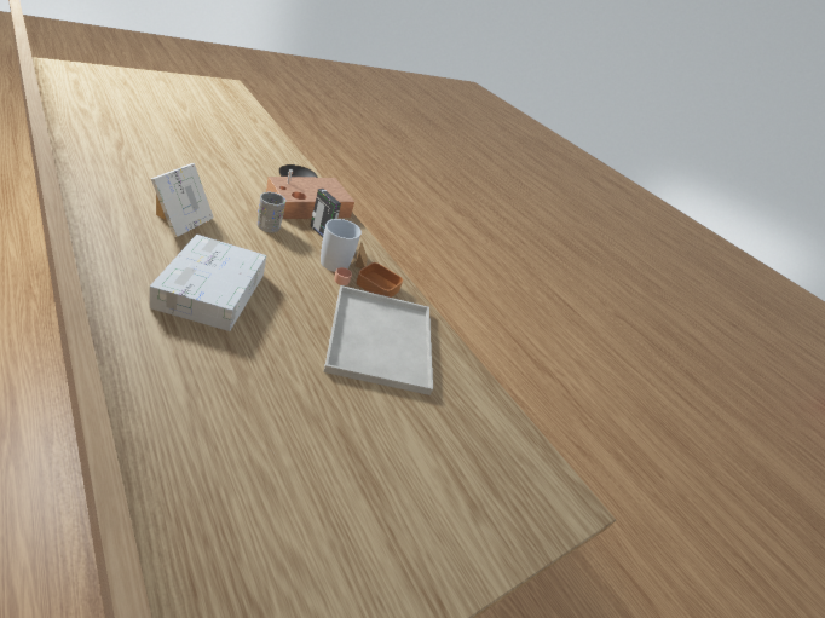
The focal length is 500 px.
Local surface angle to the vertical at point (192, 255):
90°
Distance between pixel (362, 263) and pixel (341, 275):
6.9 cm
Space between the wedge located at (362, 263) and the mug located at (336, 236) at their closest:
1.0 cm
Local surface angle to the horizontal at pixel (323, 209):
90°
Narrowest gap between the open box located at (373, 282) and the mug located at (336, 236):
3.5 cm
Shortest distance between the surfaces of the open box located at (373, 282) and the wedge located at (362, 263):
1.3 cm
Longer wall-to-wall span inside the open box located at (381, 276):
8.3 cm
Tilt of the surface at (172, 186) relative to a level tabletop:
61°
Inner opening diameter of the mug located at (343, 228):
7.6 cm
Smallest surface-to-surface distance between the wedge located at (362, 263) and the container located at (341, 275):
5.4 cm
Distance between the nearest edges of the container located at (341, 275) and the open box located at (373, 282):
1.5 cm
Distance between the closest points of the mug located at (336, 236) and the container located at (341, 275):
1.1 cm
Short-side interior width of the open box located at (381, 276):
7.1 cm
